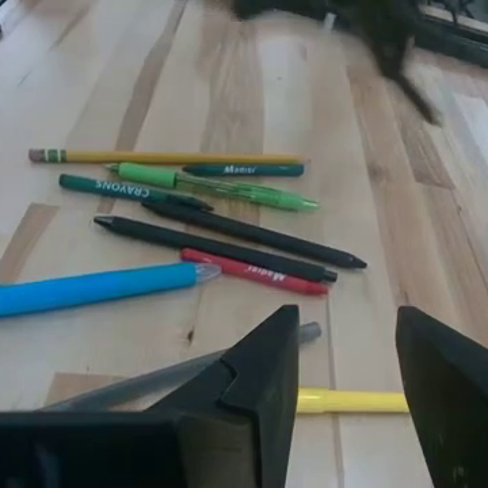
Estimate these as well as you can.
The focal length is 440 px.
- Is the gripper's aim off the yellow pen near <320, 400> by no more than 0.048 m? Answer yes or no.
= no
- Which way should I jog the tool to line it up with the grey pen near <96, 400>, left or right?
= left
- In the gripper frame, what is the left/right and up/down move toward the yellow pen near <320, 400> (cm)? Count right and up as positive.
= -0.5, -9.1
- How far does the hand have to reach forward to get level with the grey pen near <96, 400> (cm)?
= 6.0
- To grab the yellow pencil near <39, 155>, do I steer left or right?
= left
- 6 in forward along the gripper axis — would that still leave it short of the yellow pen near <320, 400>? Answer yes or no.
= no
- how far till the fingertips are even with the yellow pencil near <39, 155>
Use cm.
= 17.8
